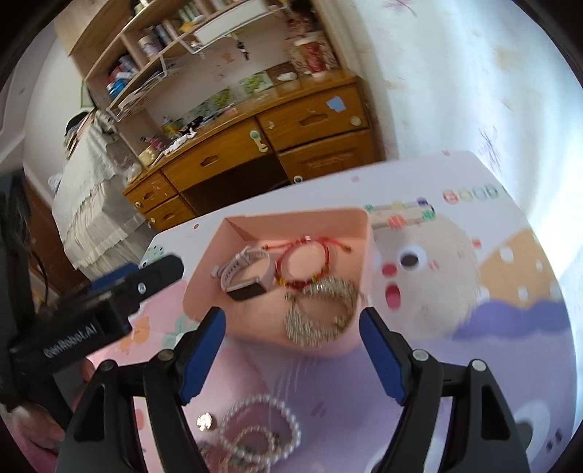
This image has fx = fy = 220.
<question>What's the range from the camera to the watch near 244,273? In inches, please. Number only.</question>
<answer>10.3</answer>
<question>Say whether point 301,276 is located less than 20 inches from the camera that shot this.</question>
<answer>Yes.</answer>
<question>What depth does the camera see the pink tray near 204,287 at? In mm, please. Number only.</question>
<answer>234</answer>
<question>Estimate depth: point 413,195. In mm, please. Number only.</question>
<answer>232</answer>
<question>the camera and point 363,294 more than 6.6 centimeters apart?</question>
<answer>Yes.</answer>
